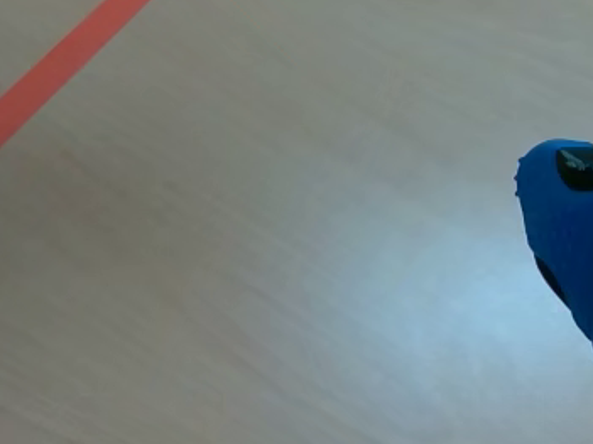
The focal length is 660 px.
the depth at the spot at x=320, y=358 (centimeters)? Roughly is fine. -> 30 centimeters
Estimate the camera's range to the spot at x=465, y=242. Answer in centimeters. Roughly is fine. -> 33 centimeters
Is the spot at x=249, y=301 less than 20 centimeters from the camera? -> No
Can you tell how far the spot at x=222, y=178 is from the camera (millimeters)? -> 326 millimeters
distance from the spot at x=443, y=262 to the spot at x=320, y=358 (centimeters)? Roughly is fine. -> 8 centimeters
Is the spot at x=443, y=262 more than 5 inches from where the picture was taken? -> Yes
